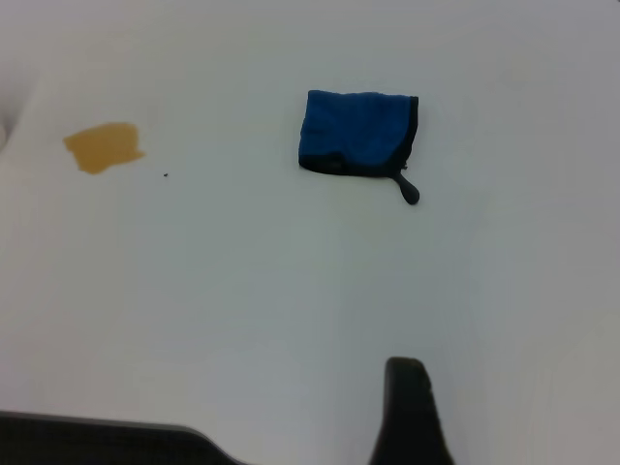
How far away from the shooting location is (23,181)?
1.938 ft

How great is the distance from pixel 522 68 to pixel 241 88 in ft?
1.043

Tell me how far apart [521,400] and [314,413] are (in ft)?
0.542

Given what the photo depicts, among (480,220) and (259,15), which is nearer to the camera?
(480,220)

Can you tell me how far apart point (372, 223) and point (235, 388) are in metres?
0.200

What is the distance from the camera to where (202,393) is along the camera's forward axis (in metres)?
0.477

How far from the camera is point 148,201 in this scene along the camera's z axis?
0.578 m

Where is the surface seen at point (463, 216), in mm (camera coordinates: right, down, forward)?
(152, -20, 566)

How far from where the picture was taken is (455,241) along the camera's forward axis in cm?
55.2

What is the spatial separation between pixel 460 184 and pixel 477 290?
117mm

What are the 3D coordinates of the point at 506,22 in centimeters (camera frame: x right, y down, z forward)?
(24.2, -25.8, 71.4)

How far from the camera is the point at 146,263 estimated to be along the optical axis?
0.541 m

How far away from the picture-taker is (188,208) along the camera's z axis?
22.55 inches

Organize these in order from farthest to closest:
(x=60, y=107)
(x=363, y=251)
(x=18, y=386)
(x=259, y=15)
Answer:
1. (x=259, y=15)
2. (x=60, y=107)
3. (x=363, y=251)
4. (x=18, y=386)

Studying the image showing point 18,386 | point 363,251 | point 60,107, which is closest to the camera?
point 18,386

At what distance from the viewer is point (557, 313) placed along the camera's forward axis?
0.513m

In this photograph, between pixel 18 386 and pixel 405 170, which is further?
pixel 405 170

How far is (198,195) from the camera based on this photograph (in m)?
0.582

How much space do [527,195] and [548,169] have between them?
0.140 feet

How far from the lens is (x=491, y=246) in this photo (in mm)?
548

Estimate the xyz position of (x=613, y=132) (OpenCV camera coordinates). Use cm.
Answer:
(32.3, -11.0, 62.1)

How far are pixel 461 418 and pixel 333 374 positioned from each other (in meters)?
0.105

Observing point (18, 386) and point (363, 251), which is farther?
point (363, 251)
